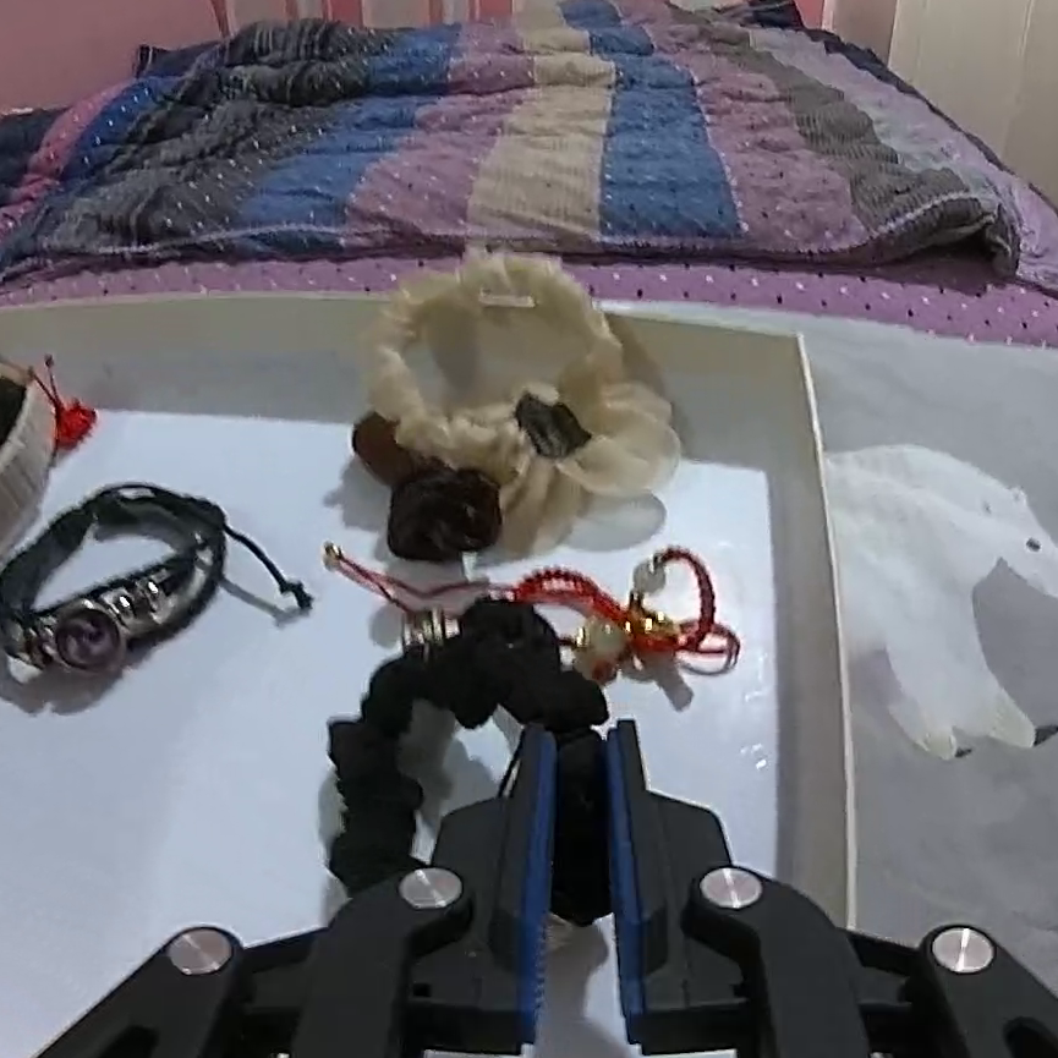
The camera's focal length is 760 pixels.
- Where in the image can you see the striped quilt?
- (511, 136)
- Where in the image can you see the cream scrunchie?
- (511, 377)
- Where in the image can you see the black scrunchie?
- (392, 761)
